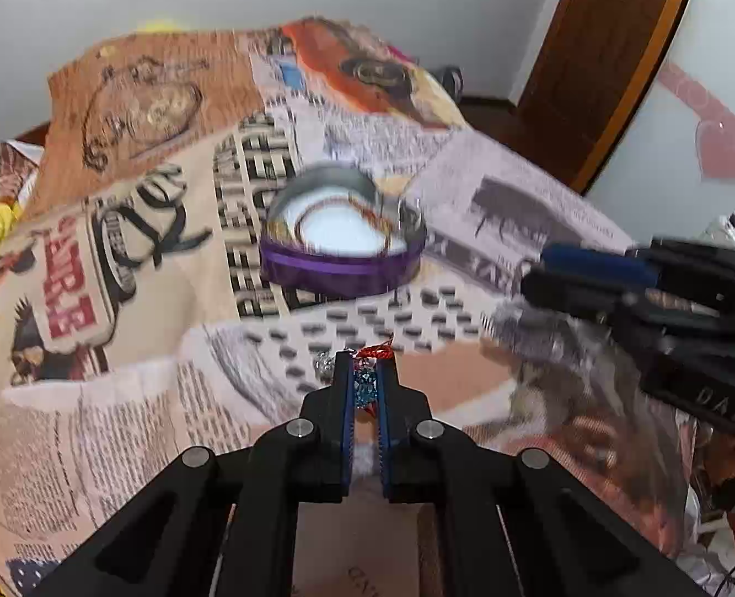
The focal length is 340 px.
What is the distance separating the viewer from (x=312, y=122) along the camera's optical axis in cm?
29.8

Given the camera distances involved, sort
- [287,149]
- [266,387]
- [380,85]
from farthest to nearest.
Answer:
[380,85], [287,149], [266,387]

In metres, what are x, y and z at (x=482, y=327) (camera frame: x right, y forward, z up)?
(0.070, 0.198, -0.018)

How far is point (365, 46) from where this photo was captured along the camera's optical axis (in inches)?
23.18

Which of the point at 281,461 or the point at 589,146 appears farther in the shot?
the point at 589,146

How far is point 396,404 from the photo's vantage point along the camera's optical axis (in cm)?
9.0

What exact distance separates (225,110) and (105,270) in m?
0.324

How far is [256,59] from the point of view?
0.457 m

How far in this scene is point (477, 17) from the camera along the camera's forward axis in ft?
4.092

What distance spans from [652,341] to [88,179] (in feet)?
1.875

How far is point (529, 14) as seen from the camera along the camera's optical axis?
1275 millimetres

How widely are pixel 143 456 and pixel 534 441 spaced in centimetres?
19.0

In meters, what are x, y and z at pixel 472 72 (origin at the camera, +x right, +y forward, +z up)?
(0.614, 1.583, 1.303)

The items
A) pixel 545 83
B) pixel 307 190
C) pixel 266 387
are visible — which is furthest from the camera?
pixel 545 83

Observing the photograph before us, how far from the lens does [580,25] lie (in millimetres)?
1113

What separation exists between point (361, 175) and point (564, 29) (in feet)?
6.786

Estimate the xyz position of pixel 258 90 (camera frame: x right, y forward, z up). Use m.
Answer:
(-0.159, 0.406, 0.299)

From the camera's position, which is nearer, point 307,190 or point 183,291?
point 183,291

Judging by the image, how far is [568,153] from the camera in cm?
160.1

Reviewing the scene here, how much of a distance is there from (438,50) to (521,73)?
68.5 cm

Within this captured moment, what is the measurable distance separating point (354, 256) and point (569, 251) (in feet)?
0.356

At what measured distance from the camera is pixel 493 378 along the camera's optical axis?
16.8 cm

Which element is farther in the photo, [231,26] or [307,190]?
[231,26]
